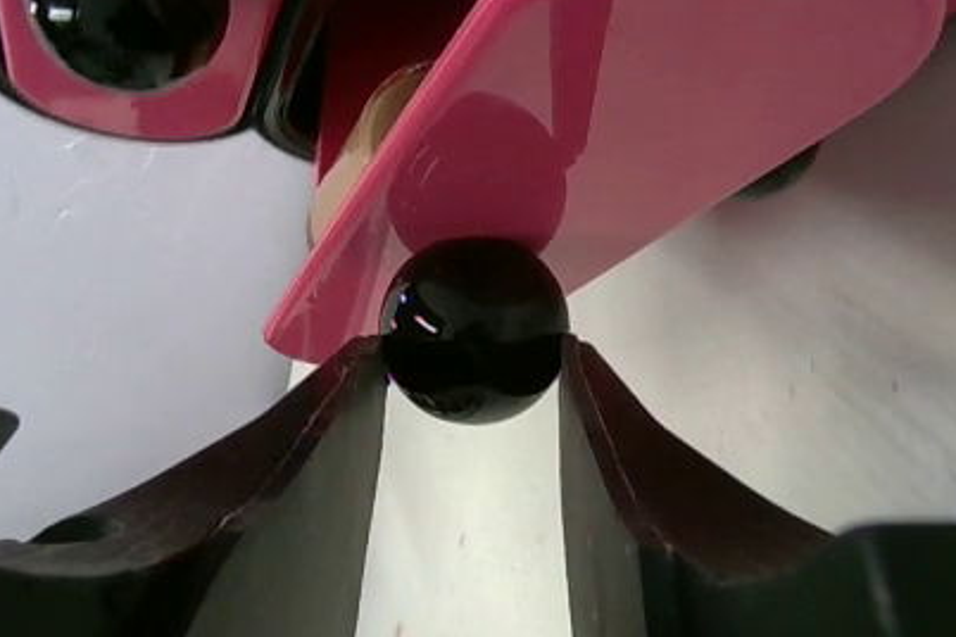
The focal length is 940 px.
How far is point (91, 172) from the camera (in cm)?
76.1
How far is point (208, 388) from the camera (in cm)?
87.1
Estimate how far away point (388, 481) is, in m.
0.524
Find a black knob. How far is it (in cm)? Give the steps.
Position in the image: (476, 312)
Opposite edges: (384, 331), (567, 331)
Size in the image = 567 - 384 = 183 px
True size ~ 2.8 cm
Depth = focal length * true size / size in the image = 940 * 2.8 / 183 = 14.4 cm
